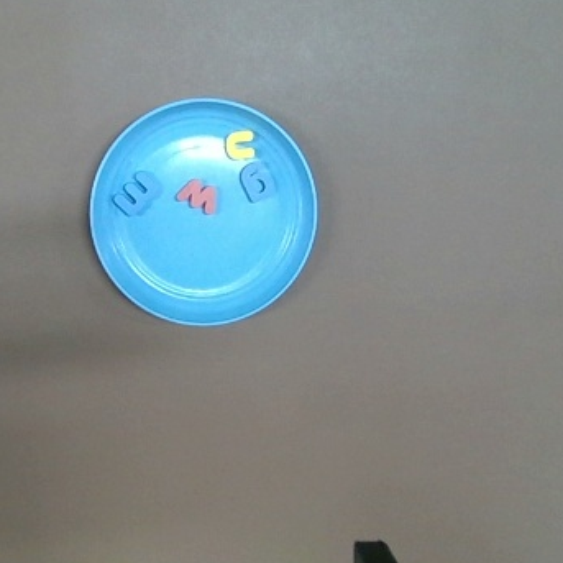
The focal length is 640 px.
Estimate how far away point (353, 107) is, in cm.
55.4
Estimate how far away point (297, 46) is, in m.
0.54
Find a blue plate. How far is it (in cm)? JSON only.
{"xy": [204, 191], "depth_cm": 56.5}
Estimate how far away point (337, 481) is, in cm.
66.6
